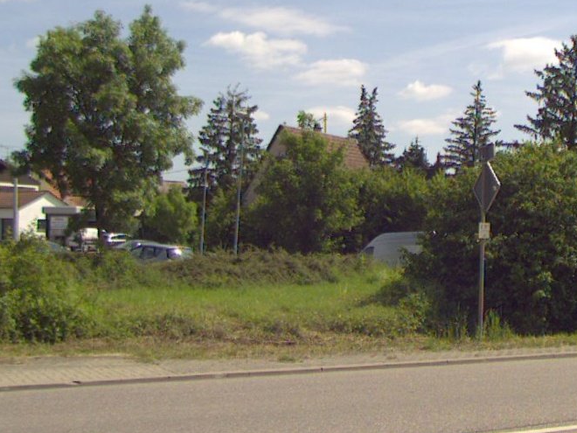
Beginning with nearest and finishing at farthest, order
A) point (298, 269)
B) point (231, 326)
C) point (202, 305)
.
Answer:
point (231, 326) → point (202, 305) → point (298, 269)

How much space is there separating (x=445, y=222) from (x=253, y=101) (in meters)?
51.0

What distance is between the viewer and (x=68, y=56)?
2540 cm

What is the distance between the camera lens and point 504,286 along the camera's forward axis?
19.9 meters

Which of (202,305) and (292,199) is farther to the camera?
(292,199)

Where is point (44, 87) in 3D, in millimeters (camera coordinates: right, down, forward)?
(-7008, -3529, 25551)

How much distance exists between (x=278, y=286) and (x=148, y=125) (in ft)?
19.4

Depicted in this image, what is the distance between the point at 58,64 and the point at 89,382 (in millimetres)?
17814

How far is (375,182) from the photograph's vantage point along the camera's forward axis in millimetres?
52284

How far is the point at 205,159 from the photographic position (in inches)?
2866

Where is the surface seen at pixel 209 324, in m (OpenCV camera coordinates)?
(-1.50, 1.99, 16.58)

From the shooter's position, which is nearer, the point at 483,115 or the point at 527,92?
the point at 527,92

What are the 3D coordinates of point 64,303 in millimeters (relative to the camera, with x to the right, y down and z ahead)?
(-3919, 1484, 15365)

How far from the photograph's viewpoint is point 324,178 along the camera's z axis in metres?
38.2

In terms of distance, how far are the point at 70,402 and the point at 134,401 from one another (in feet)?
1.97

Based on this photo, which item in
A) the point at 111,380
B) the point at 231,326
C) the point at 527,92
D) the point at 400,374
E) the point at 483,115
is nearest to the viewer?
the point at 111,380

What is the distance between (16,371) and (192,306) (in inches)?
291

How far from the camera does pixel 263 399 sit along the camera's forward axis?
27.7ft

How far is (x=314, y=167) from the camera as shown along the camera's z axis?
38599 mm

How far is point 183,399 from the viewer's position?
836 cm

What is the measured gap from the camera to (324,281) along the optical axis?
29.3 meters

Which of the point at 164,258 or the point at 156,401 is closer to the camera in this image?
the point at 156,401

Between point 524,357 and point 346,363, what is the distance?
2729mm
